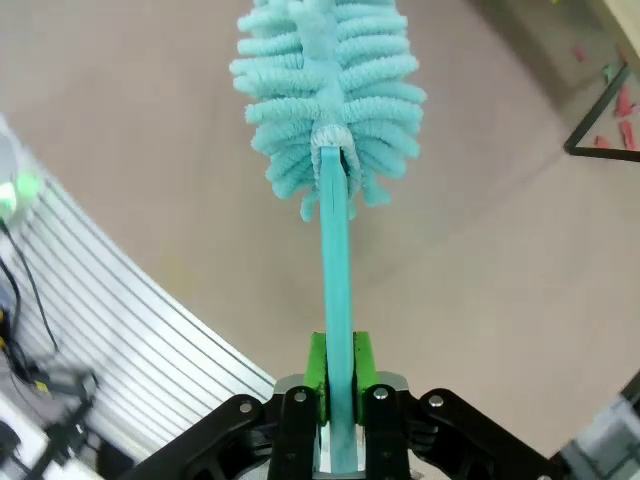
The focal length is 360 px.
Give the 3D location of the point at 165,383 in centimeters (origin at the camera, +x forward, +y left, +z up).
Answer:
(60.9, 26.7, -24.6)

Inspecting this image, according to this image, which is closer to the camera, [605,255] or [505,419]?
[605,255]

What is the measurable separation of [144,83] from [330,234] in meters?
0.30

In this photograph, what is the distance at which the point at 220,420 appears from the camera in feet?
0.29

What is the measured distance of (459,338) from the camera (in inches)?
13.20

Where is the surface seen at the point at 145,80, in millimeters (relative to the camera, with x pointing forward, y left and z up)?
(305, 160, 165)

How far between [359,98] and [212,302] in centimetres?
28.3

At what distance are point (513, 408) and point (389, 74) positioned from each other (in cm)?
39.5

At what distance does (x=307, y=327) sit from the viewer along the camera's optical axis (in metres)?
0.35

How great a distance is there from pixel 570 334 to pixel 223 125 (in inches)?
16.18

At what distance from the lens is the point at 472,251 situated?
1.017 ft

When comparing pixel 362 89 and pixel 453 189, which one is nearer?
pixel 362 89

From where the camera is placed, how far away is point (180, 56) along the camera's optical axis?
0.29 m

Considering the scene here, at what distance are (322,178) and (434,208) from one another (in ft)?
0.70

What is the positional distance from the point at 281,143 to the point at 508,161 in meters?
0.24

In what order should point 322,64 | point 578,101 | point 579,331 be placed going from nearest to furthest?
point 322,64, point 578,101, point 579,331

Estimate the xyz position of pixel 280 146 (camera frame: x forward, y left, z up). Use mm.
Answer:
(133, 11, 39)

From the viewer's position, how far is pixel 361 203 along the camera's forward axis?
1.025 ft

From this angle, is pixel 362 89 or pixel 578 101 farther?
pixel 578 101

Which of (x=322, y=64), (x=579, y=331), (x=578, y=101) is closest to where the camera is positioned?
(x=322, y=64)

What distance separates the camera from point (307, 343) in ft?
1.18

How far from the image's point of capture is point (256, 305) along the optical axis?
355 millimetres

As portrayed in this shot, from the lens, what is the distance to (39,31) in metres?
0.30
